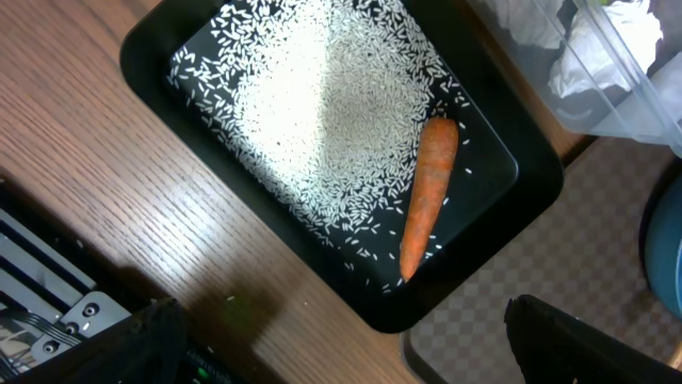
the carrot grip opening ... 2.4 centimetres.
the carrot length estimate ... 12.3 centimetres.
d(the black tray near column 538, row 176, the carrot near column 426, row 197) ... 9.5 centimetres.
